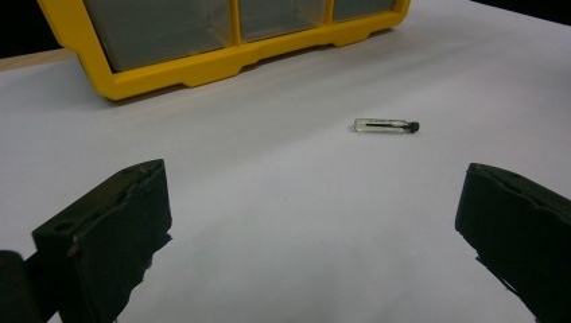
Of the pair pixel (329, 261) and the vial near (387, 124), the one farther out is the vial near (387, 124).
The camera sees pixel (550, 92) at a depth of 29.9 centimeters.
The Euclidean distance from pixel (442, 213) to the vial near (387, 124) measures 8.5 centimeters.
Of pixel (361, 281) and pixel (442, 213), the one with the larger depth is pixel (442, 213).
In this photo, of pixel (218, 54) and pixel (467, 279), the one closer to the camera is pixel (467, 279).
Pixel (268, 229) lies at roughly 17.0 centimeters from the camera.
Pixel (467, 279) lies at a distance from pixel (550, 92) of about 26.6 centimeters.
